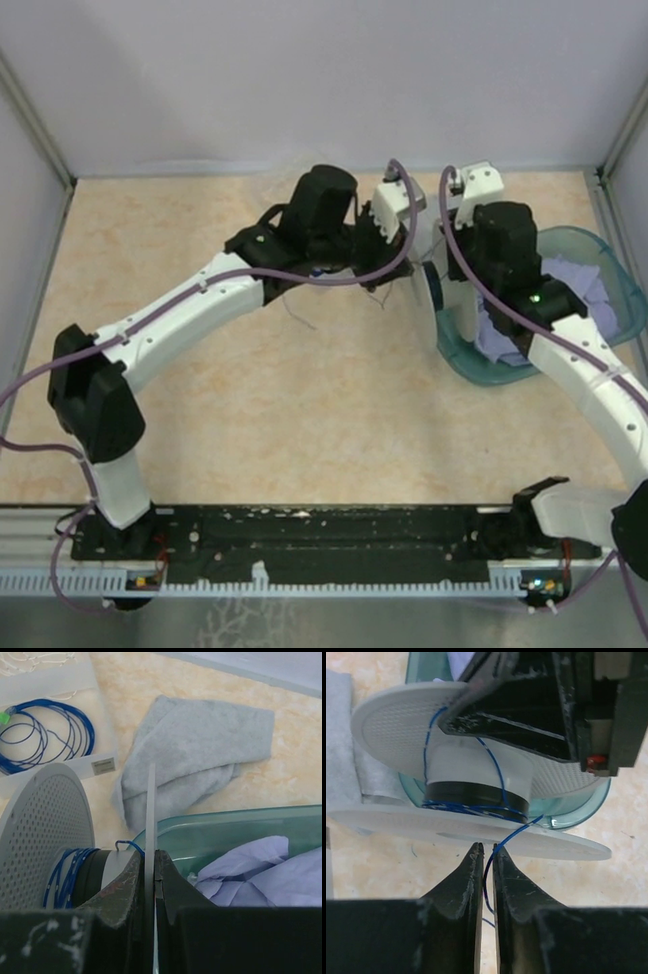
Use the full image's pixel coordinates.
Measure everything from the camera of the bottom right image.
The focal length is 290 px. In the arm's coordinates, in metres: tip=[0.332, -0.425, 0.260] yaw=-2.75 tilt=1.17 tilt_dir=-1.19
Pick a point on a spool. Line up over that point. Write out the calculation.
Spool: at (400, 726)
Spot straight below the gripper: (483, 882)
Error right in the image ≈ -0.055 m
Error up in the image ≈ 0.080 m
Image right, in the arm's axes = (cos(yaw), sin(yaw)) = (cos(-2.75), sin(-2.75)) = (-0.924, -0.382)
Image up, in the arm's axes = (-sin(yaw), cos(yaw)) = (0.382, -0.924)
Move = error right × image right + error up × image up = -0.055 × (-0.924, -0.382) + 0.080 × (0.382, -0.924) = (0.081, -0.053) m
Target = tip + move = (0.332, -0.425) + (0.081, -0.053) = (0.413, -0.478) m
Length of the move = √(0.081² + (-0.053)²) = 0.097 m
Lined up before moving (within 0.02 m)? 0.097 ≥ 0.02, so no
